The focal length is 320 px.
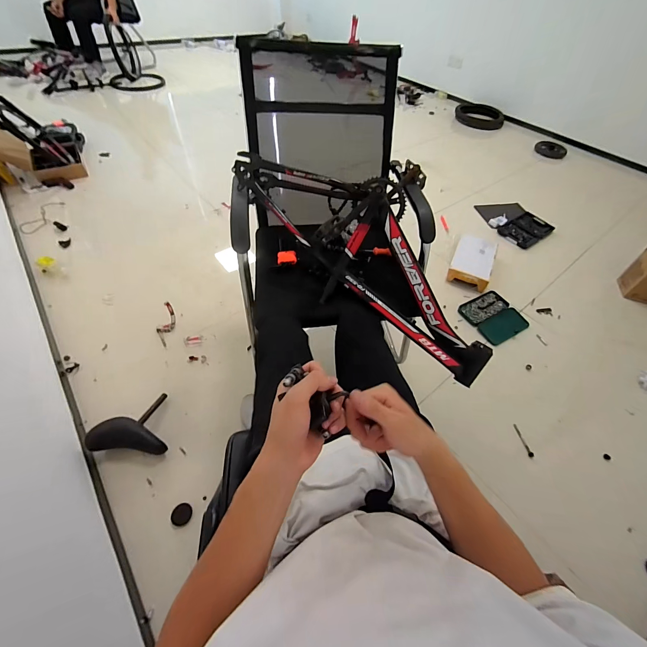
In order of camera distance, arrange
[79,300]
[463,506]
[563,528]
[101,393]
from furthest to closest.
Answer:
[79,300] → [101,393] → [563,528] → [463,506]

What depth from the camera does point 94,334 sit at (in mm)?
1333

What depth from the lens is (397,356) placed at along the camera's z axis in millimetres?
1247

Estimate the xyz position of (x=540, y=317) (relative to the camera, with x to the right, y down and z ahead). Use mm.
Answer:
(1023, -31, 1423)

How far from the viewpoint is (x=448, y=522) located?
0.40m

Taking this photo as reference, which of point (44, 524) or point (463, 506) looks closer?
point (463, 506)

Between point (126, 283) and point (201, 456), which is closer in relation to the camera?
point (201, 456)

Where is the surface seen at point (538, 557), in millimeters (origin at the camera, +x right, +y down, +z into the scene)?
(630, 677, 924)

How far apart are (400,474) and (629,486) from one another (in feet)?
3.50

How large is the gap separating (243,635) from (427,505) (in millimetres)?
264

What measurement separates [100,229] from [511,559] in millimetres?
2215

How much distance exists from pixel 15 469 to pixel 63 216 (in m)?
1.60

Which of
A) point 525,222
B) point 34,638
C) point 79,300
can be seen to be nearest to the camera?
point 34,638

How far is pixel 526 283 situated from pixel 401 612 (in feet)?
5.34

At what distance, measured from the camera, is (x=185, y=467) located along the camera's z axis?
1042mm

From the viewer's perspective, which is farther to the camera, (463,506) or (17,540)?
(17,540)

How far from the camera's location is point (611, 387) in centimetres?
122.8

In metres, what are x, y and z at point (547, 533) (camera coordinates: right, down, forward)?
(0.695, 0.644, 0.973)

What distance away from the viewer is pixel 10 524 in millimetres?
776

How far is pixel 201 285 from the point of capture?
1484 millimetres

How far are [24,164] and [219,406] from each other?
2033 millimetres

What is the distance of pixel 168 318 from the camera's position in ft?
4.54

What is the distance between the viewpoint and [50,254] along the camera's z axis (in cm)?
161.1
